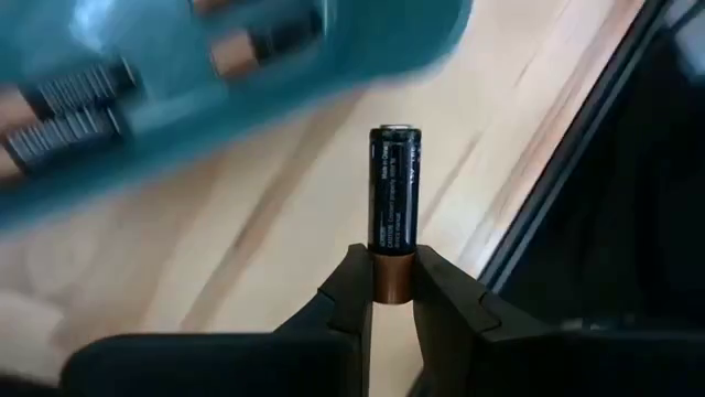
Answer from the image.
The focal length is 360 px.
The distance from the dark battery at x=393, y=199 to point x=456, y=236 is 13.7 centimeters.
As for point x=604, y=286 and the dark battery at x=393, y=199, the farther away is point x=604, y=286.
The distance between the lens and point x=289, y=206 is 17.5 centimeters.
Point x=334, y=79 sits 16.5 centimeters from the camera.
The estimated depth of point x=340, y=143 from the camera is 17.7 centimeters.
The Euclidean distance from point x=462, y=154 to point x=340, y=143 measures 7.3 centimeters.
